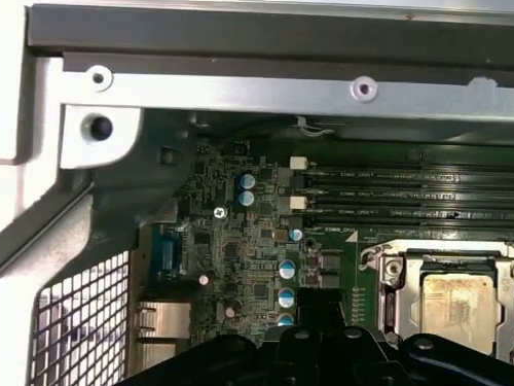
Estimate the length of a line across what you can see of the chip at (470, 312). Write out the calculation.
Actual size ≈ 4.3 cm
Edges: (420, 310), (498, 314)
Apparent size = √((498 − 420)² + (314 − 310)²) = 78 px
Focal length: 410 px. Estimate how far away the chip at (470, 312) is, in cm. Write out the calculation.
Depth = focal length × actual size / apparent size = 410 × 4.3 / 78 = 22.6 cm
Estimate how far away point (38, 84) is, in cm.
7.7
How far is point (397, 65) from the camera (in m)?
0.078
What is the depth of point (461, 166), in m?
0.226
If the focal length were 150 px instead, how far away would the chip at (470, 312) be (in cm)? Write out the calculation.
Depth = focal length × actual size / apparent size = 150 × 4.3 / 78 = 8.3 cm
